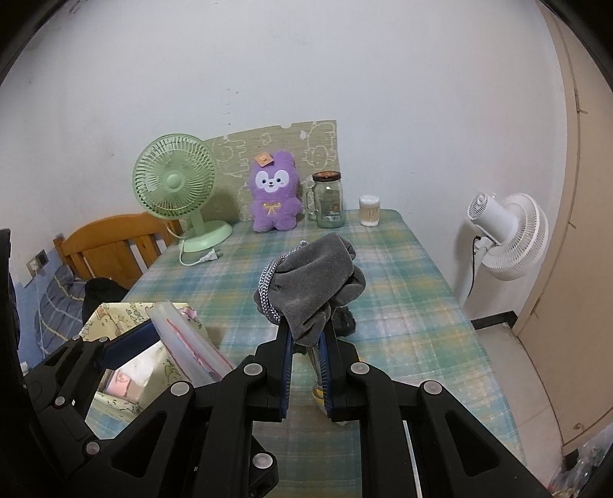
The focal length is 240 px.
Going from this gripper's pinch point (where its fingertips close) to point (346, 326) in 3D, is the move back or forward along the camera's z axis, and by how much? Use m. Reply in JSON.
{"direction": "forward", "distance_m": 0.179}

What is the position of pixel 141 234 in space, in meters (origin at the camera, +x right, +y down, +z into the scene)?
(-0.619, -0.113, 0.735)

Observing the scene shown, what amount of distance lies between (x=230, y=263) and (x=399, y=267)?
367mm

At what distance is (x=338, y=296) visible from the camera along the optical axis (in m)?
0.112

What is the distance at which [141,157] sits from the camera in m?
0.407

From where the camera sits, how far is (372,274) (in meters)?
0.431

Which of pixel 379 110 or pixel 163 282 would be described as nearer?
pixel 163 282

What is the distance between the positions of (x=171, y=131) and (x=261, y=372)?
783mm

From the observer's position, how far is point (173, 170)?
450 mm

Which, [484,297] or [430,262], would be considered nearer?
[430,262]

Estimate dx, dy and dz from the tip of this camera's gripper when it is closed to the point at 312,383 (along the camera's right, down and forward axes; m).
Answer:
(0.008, 0.110, 0.134)

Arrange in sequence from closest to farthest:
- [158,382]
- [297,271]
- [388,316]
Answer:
[297,271] → [158,382] → [388,316]

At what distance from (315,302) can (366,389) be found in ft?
0.154

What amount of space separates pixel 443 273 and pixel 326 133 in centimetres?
67.5

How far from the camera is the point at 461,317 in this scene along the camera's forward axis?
30.4cm

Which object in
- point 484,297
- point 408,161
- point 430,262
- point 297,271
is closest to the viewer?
point 297,271

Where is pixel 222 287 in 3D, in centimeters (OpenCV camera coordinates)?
(-16.5, 4.8, 45.2)

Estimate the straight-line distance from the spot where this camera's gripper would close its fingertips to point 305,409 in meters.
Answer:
0.167

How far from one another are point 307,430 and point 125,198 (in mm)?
935

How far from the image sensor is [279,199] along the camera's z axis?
1.961 feet

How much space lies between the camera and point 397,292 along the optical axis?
0.378 meters

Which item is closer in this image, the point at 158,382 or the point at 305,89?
the point at 158,382

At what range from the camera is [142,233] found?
0.733m

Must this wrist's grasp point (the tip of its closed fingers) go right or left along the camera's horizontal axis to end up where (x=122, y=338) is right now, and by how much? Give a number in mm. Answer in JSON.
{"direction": "left", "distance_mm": 119}

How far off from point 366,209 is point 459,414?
0.574 meters

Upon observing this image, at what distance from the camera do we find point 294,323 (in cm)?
10.4

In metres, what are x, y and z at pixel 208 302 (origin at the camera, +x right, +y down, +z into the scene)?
(-0.180, 0.073, 0.415)
